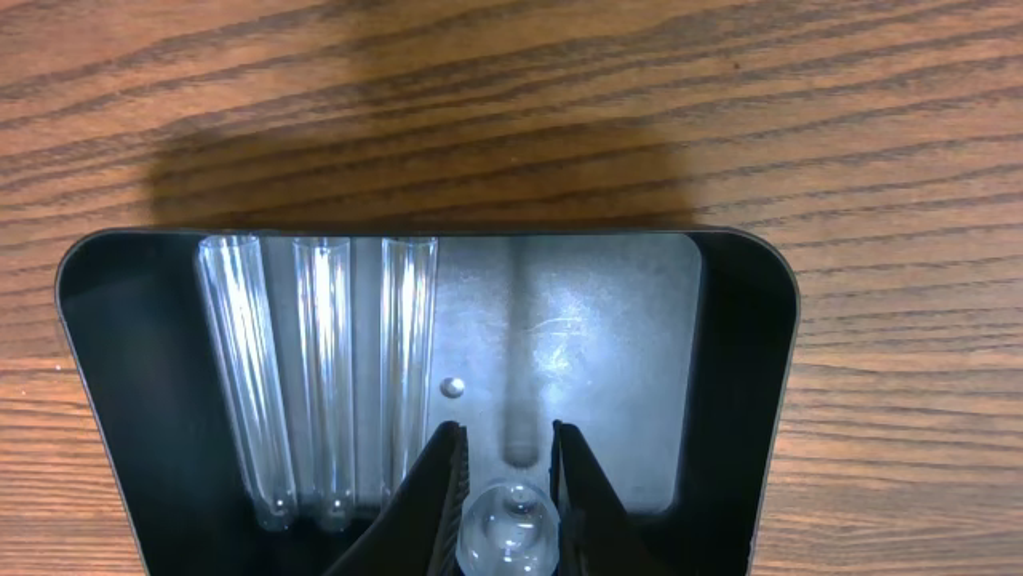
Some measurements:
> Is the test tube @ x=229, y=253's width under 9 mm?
No.
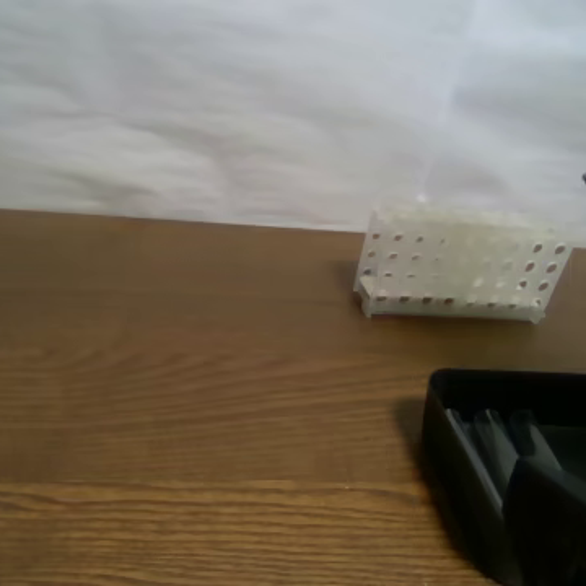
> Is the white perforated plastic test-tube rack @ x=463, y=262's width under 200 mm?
Yes.
